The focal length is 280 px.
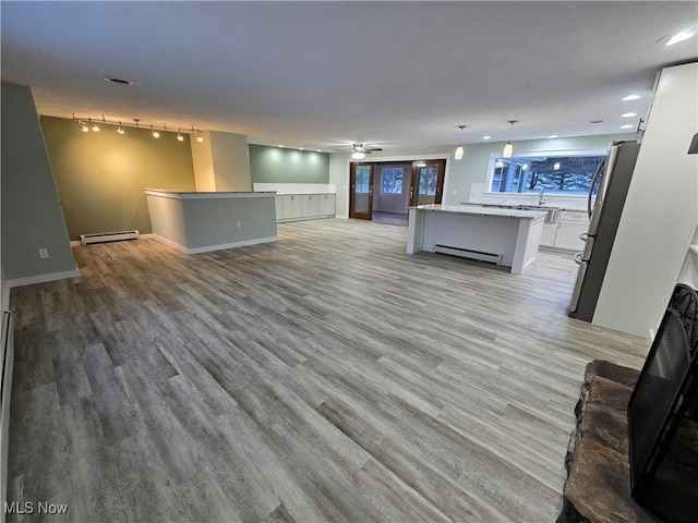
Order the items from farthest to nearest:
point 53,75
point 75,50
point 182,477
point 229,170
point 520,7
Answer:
point 229,170 → point 53,75 → point 75,50 → point 520,7 → point 182,477

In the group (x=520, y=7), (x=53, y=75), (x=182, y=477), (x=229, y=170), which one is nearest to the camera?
(x=182, y=477)

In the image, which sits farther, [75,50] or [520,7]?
[75,50]

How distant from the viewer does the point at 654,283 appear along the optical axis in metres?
2.55

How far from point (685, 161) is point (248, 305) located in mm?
4145

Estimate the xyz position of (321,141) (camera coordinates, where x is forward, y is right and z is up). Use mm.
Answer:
(7152, -706, 3060)

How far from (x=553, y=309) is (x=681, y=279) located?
41.1 inches

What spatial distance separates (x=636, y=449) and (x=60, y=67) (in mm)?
4865

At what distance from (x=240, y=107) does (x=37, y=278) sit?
11.4 ft

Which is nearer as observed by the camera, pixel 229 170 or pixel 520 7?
pixel 520 7

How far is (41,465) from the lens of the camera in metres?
1.37

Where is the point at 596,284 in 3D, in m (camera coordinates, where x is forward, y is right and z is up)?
(2.89, 2.54, -0.24)

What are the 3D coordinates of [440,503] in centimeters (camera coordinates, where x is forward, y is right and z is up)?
(123, 40, -106)

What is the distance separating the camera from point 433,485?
1.31m

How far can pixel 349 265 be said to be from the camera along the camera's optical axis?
4723 millimetres

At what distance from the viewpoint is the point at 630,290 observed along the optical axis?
268cm

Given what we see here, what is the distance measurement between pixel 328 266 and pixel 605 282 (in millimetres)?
3424

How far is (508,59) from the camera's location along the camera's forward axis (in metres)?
2.25

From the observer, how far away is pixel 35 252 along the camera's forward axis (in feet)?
11.8

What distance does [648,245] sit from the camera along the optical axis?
252 centimetres

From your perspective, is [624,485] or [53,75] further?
[53,75]

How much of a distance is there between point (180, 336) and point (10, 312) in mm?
1878

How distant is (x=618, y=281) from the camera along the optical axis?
2723 millimetres
